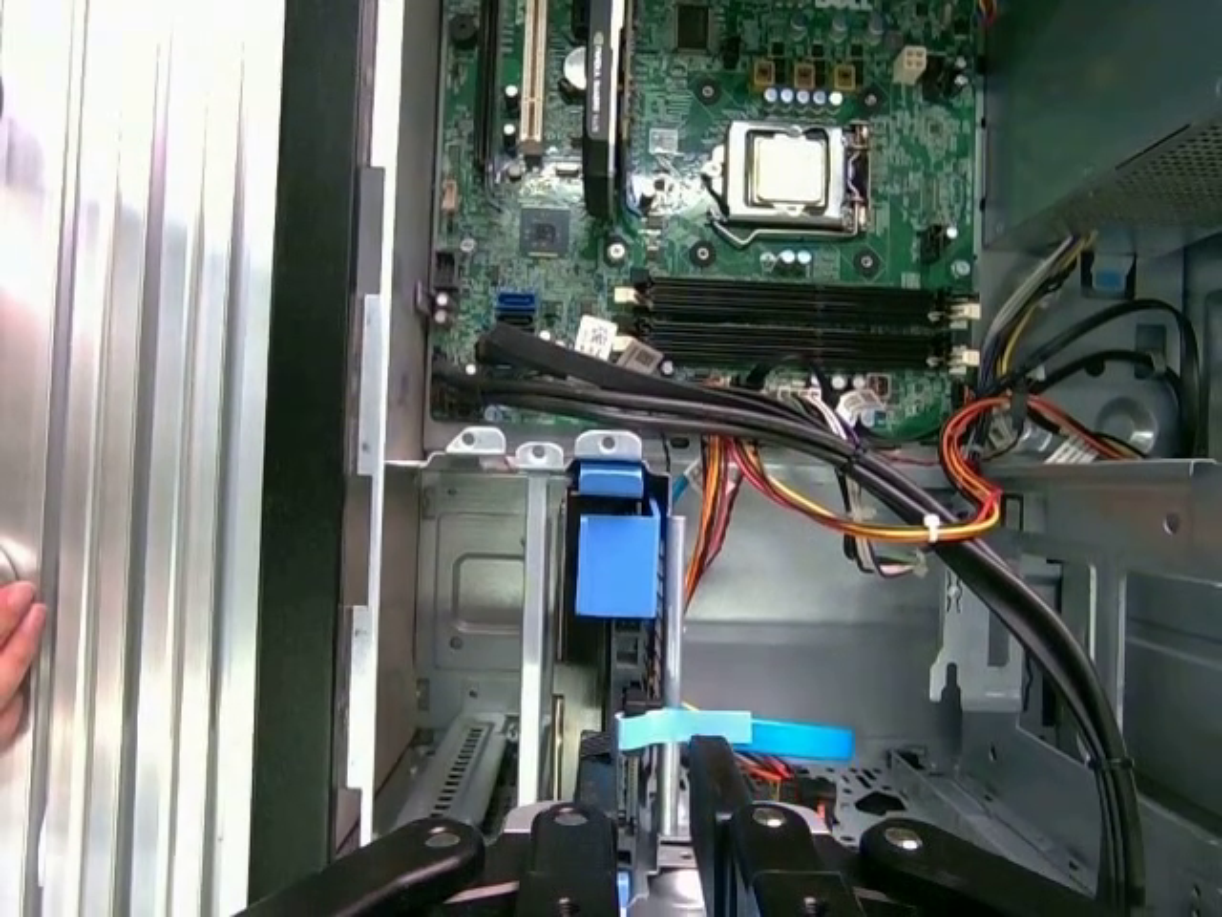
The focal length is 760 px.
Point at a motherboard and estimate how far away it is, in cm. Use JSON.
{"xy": [694, 190], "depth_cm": 33.9}
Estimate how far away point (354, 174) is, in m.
0.18
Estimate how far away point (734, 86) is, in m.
0.34
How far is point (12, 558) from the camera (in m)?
0.34
